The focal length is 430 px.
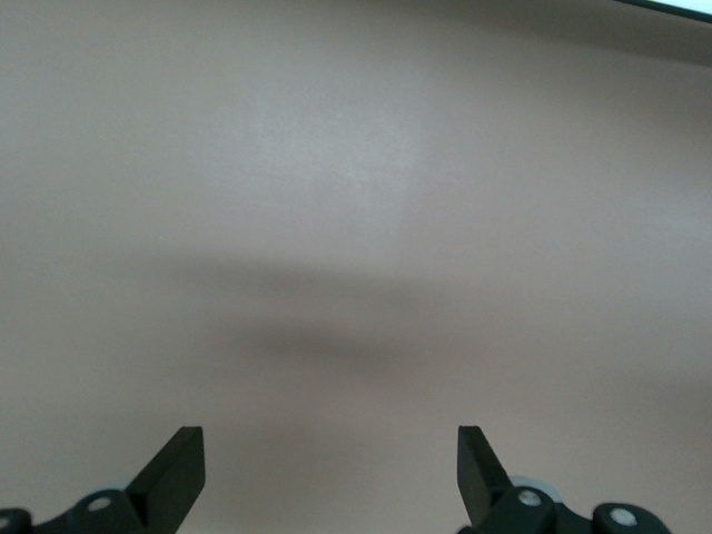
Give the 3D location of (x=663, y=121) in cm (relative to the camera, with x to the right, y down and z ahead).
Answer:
(36.7, -18.1, 51.6)

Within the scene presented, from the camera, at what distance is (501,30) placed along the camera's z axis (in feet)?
1.587

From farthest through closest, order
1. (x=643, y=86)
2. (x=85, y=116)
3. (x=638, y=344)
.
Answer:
1. (x=638, y=344)
2. (x=643, y=86)
3. (x=85, y=116)

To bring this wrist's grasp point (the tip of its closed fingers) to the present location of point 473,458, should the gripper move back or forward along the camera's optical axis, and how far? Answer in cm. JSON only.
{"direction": "back", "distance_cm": 3.7}

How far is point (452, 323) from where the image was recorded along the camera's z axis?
1.751 ft

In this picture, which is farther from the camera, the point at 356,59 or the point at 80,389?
the point at 80,389

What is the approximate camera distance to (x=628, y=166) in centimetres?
52.1

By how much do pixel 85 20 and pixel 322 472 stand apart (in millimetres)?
581

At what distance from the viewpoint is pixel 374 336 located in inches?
20.79

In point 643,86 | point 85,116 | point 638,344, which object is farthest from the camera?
point 638,344

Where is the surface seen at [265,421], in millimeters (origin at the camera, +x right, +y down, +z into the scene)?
(-117, 185, 533)

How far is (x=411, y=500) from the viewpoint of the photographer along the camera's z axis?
56.7 cm

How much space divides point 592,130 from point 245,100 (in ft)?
1.331

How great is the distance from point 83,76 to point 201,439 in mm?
466

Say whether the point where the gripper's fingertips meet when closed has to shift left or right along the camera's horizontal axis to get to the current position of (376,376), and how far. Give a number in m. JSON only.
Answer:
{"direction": "right", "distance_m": 0.032}

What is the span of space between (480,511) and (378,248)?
1.321 ft

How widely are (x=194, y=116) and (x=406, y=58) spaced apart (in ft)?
0.801

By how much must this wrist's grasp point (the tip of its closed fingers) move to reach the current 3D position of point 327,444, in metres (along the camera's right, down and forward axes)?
(-0.030, 0.156, 0.380)

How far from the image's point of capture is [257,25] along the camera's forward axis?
0.462 m

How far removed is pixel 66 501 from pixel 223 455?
19.6 cm

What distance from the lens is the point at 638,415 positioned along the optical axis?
1.891ft

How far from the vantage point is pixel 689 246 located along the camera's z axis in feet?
1.786

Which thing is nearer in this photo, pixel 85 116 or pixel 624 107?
pixel 85 116

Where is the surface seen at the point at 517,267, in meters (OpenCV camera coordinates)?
(0.195, -0.005, 0.529)

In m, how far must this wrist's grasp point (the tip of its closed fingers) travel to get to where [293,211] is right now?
0.363

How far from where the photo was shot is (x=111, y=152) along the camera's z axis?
0.470 meters

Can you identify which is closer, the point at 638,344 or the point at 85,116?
the point at 85,116
